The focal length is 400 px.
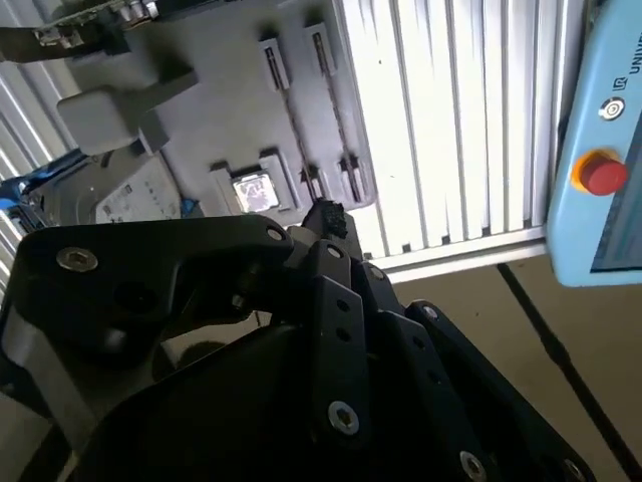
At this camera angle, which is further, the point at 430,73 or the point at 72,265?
the point at 430,73

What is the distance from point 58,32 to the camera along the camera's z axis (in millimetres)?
231

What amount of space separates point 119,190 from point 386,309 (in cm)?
24.0

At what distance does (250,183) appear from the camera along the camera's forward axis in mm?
348

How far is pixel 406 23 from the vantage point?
11.73 inches

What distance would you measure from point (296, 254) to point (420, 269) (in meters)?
0.320

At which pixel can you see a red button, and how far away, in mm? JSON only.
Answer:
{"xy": [602, 173], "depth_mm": 304}

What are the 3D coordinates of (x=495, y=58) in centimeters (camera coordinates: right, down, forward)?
(13.8, -14.3, 31.0)

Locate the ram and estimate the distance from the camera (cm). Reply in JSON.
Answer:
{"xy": [298, 131], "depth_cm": 33.5}

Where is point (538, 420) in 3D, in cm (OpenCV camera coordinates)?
(4.8, 4.0, 8.7)

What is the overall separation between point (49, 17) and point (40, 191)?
17.4 centimetres

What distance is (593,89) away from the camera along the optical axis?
29.1 centimetres

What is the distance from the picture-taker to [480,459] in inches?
2.59

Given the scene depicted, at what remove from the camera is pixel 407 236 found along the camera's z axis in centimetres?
39.7

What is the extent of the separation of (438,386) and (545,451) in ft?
0.082

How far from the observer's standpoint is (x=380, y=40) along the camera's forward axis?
0.998 ft

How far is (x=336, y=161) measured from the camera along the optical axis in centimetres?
34.7

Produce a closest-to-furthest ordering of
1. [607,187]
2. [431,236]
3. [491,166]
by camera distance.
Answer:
[607,187]
[491,166]
[431,236]

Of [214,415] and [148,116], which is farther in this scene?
[148,116]
